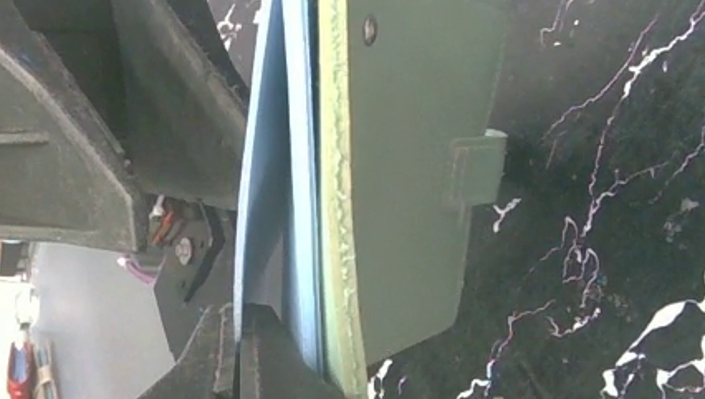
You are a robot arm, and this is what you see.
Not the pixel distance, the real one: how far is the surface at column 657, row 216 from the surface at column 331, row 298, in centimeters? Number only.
14.6
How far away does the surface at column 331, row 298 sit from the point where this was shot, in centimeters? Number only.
10.7
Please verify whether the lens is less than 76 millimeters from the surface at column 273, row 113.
No.
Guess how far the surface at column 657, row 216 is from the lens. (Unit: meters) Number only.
0.221
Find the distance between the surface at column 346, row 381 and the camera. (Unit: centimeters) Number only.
10.4
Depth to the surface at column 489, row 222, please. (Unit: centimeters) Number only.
27.5
